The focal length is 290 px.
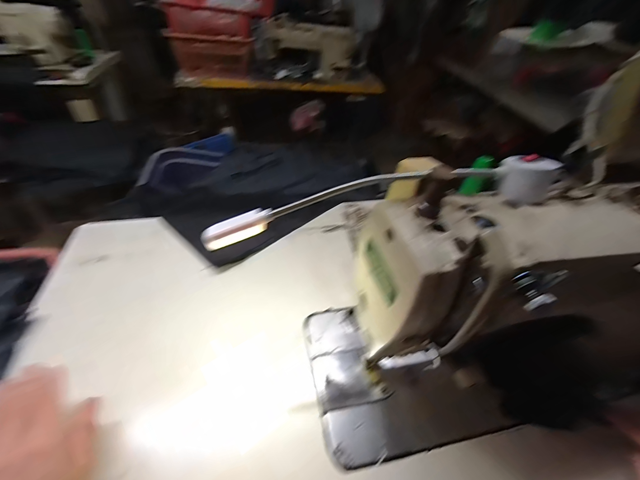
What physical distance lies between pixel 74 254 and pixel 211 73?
3.850 ft

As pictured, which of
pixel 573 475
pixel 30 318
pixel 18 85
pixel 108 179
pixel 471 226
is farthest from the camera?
pixel 18 85

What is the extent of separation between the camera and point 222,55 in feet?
4.213

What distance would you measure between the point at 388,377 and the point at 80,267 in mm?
464

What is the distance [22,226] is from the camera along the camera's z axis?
1.225 metres

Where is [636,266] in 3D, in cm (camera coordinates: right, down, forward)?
(22.2, 1.9, 20.6)

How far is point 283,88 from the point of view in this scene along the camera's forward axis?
4.417ft

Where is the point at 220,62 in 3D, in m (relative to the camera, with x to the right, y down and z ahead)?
(-0.442, -0.788, 1.301)

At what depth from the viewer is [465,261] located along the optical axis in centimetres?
17.7

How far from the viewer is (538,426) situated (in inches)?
12.93

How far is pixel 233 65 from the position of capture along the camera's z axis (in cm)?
131.8

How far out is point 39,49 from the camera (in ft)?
3.950

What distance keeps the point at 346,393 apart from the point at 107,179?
122.2 cm

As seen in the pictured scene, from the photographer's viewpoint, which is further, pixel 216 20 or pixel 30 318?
pixel 216 20

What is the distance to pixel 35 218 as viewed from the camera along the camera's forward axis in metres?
1.245

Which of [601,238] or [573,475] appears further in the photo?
[573,475]

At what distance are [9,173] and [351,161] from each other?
1543 mm

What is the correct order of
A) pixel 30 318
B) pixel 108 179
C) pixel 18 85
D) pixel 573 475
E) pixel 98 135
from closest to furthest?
pixel 573 475 → pixel 30 318 → pixel 108 179 → pixel 18 85 → pixel 98 135

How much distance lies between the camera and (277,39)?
124.7 cm

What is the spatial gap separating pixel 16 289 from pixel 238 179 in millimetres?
523

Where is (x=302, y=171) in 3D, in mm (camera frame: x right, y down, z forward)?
(-51, -197, 846)

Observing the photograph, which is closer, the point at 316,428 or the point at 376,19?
the point at 316,428

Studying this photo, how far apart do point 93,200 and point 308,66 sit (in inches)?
43.61
